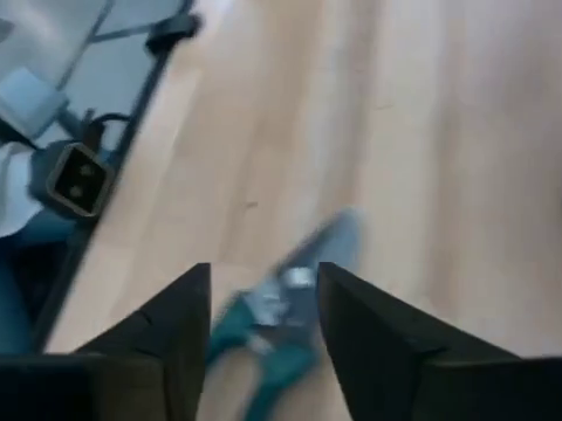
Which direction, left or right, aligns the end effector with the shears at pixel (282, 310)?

Right

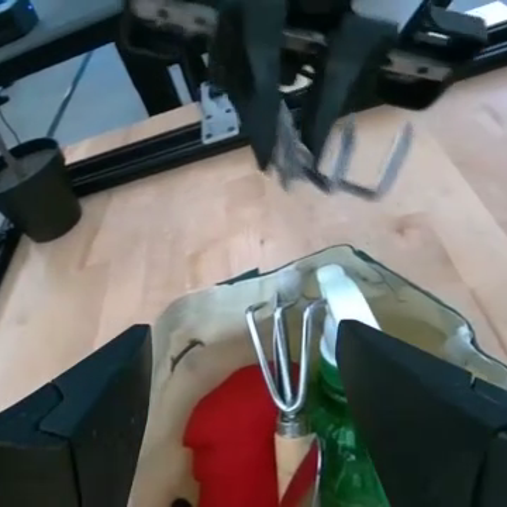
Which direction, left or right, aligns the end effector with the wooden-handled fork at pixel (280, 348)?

Right

